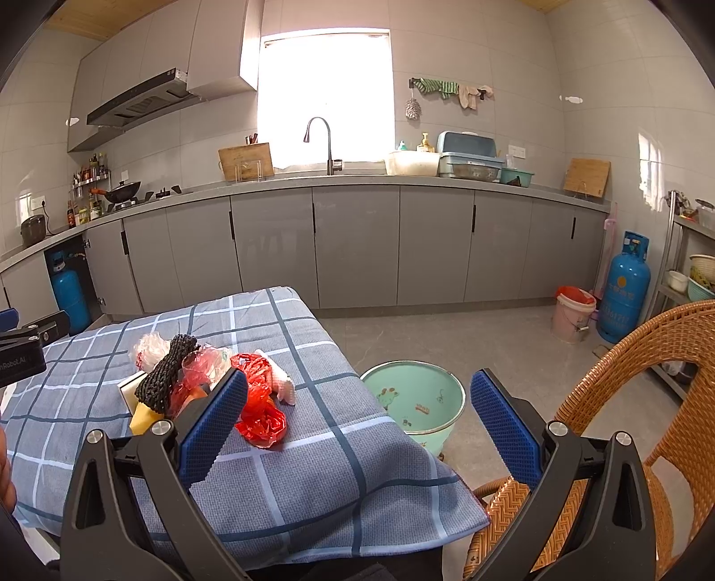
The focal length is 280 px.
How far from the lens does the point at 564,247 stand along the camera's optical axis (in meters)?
1.424

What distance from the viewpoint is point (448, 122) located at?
5.232 feet

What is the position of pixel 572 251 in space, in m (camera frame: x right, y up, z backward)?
(1.449, 0.281, -1.440)

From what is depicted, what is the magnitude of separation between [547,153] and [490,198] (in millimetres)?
1156

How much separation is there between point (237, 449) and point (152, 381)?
0.135 metres

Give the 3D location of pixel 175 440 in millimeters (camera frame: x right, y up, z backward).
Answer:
(-55, -45, -61)

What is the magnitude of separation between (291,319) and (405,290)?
3.265ft

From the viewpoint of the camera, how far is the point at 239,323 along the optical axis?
0.562 meters

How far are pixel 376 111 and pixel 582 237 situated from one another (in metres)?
1.655

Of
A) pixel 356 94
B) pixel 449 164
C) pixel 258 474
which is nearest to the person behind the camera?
pixel 258 474

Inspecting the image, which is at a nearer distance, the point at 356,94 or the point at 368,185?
the point at 368,185

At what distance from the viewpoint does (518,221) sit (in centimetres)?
134.7

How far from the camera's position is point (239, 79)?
1164mm

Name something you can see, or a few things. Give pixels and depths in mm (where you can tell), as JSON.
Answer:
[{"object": "red bag", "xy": [262, 413], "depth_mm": 287}, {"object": "chair", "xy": [661, 357]}]

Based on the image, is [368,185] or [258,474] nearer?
[258,474]

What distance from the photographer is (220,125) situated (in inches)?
59.54

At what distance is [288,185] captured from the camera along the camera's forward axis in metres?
1.224

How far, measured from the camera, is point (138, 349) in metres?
0.370
